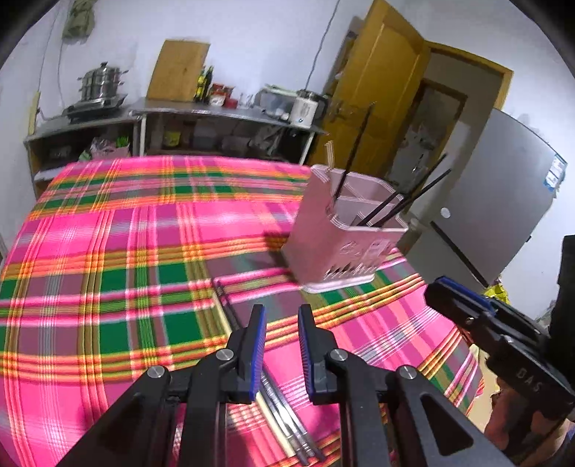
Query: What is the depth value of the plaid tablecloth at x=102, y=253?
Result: 22.9 centimetres
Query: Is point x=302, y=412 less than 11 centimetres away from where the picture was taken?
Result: nope
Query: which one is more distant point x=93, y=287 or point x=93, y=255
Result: point x=93, y=255
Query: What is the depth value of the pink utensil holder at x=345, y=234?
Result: 25.1 centimetres
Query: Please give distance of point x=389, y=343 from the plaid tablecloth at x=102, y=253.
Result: 41.6 centimetres
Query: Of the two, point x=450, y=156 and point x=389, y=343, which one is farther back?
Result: point x=450, y=156
